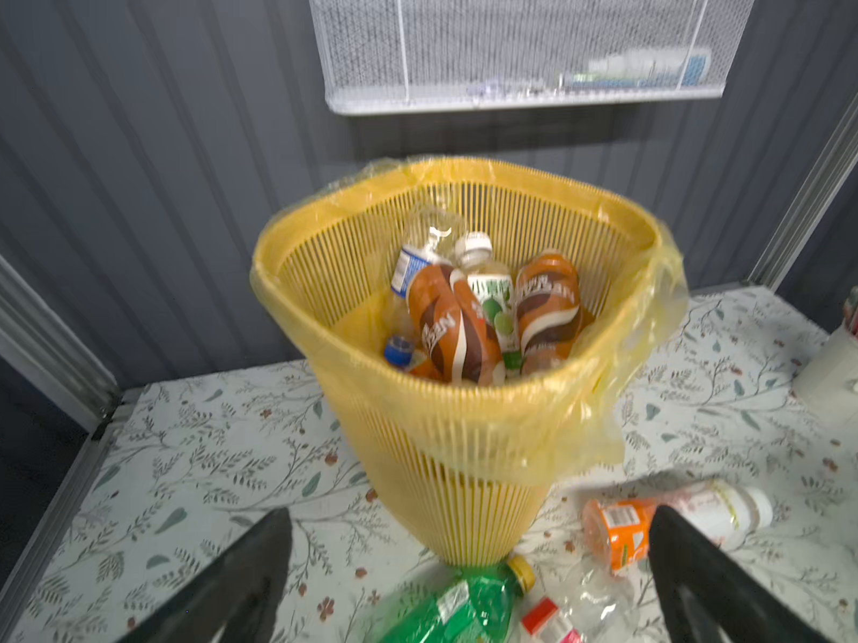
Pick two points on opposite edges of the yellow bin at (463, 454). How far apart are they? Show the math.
Real size ≈ 29.1 cm
Opposite edges: (402, 164), (586, 467)
Size in the image = √((586 - 402)² + (467 - 164)²) = 354 px
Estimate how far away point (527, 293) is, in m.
0.298
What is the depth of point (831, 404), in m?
0.484
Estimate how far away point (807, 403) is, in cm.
51.2
